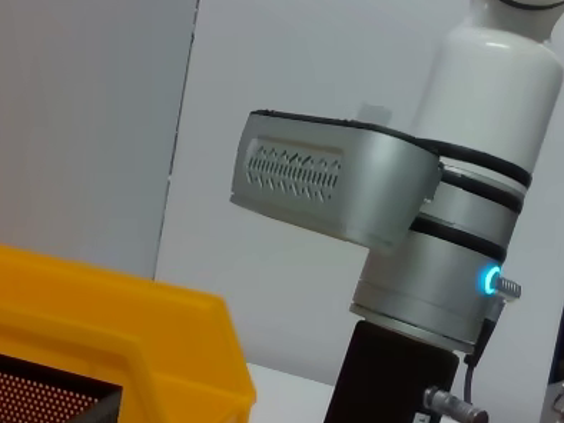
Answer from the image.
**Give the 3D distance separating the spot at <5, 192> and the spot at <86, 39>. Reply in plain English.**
I get 149 millimetres.

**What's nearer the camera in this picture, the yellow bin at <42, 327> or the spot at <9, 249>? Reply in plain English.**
The yellow bin at <42, 327>, I think.

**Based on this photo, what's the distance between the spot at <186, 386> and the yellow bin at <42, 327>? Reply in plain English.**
I get 144 millimetres.

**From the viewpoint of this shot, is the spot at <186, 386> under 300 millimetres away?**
No

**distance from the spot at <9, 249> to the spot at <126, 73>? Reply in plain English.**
They're about 227 millimetres apart.

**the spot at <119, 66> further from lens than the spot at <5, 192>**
Yes

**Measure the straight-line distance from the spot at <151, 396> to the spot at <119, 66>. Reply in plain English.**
Estimated: 388 millimetres.

